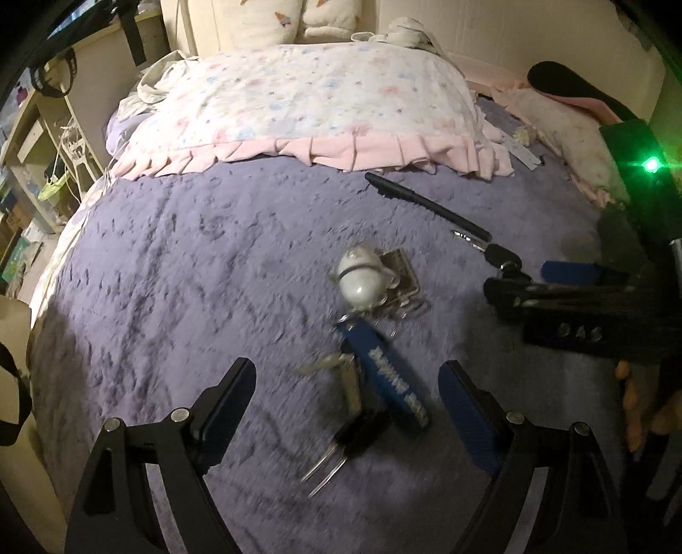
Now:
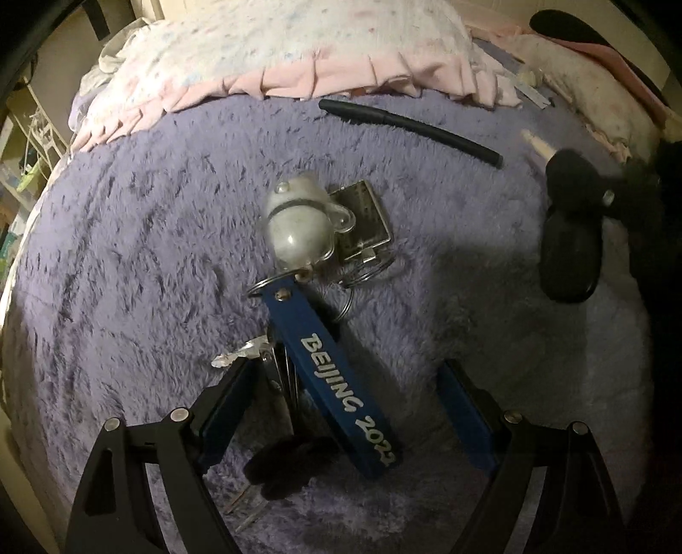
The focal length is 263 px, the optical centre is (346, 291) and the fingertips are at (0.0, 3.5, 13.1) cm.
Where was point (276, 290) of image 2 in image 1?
[348, 321]
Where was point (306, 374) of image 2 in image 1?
[372, 373]
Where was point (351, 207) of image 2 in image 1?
[393, 268]
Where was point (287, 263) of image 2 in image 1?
[355, 305]
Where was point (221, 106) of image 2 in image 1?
[274, 166]
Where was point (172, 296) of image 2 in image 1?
[265, 322]
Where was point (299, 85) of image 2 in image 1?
[342, 157]
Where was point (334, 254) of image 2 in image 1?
[386, 300]
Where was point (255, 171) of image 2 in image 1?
[319, 233]
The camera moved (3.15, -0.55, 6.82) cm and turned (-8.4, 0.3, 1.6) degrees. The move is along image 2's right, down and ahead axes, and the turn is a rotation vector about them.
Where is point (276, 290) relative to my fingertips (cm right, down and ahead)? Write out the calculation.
Match in image 1: (348, 321)
Lens distortion: small
Without the rotation = (348, 321) rotated by (8.4, -0.3, -1.6) degrees = (347, 282)
Parallax in x = 347 − 276 = 71 px
Pixels from centre = 347 − 346 = 1 px
Depth = (focal length × move right − pixels from centre × move ahead) / parallax = (263 × 3.15 − 1 × 6.82) / 71 = (828.45 − 6.82) / 71 = 821.63 / 71 = 11.6 cm
Right of the camera = (x − centre x) × depth / focal length = (276 − 346) × 11.6 / 263 = -3.1 cm
Down from the camera = (y − centre y) × depth / focal length = (290 − 291) × 11.6 / 263 = 0.0 cm
From the fingertips = (right, down, depth) − fingertips = (-3.1, 0.0, 11.6) − (0.0, 3.5, 13.1) = (-3.1, -3.5, -1.5) cm
Would the fingertips close on that exact spot? no
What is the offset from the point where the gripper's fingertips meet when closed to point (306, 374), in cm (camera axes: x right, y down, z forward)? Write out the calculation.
Match in image 1: (372, 373)
Lens distortion: small
Without the rotation = (372, 373) rotated by (8.4, -0.3, -1.6) degrees = (371, 332)
Parallax in x = 371 − 306 = 65 px
Pixels from centre = 371 − 346 = 25 px
Depth = (focal length × move right − pixels from centre × move ahead) / parallax = (263 × 3.15 − 25 × 6.82) / 65 = (828.45 − 170.5) / 65 = 657.95 / 65 = 10.1 cm
Right of the camera = (x − centre x) × depth / focal length = (306 − 346) × 10.1 / 263 = -1.5 cm
Down from the camera = (y − centre y) × depth / focal length = (374 − 291) × 10.1 / 263 = 3.2 cm
From the fingertips = (right, down, depth) − fingertips = (-1.5, 3.2, 10.1) − (0.0, 3.5, 13.1) = (-1.5, -0.3, -3.0) cm
Would the fingertips close on that exact spot? maybe
